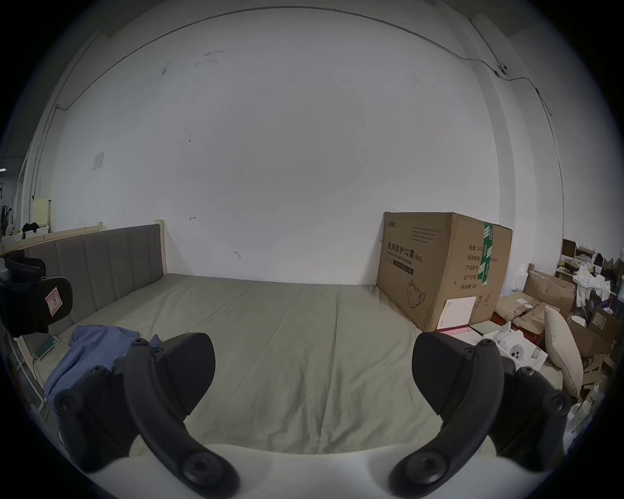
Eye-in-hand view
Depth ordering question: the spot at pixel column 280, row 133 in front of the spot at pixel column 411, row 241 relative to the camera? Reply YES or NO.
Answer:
NO
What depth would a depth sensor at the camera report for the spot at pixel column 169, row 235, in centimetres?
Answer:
Close to 103.7 centimetres.
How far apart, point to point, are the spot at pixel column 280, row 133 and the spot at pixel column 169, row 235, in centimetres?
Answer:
That's roughly 101.4 centimetres.
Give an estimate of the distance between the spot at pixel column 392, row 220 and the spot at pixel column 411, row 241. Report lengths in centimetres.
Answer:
About 25.3 centimetres, straight-line.
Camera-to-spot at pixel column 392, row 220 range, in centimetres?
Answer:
Roughly 103.5 centimetres from the viewpoint.
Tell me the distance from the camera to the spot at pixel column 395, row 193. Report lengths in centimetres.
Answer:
Looks like 108.9 centimetres.
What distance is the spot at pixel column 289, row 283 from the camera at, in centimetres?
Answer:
Estimated at 112.6 centimetres.
